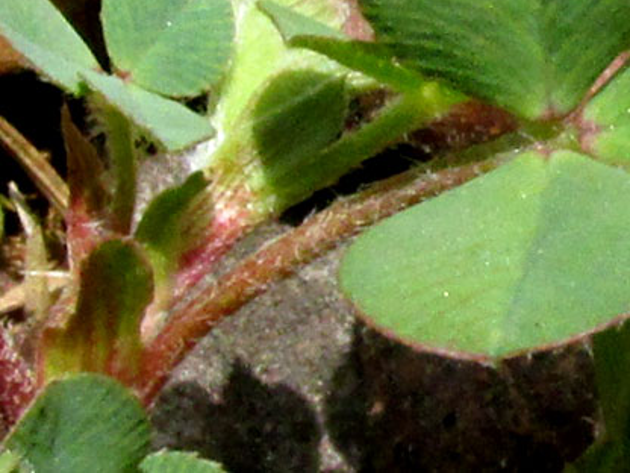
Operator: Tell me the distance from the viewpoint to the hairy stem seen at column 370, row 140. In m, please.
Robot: 0.055 m
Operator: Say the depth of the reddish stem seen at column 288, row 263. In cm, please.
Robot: 5.2 cm
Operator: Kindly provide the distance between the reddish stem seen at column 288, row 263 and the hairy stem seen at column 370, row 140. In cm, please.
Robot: 0.5 cm
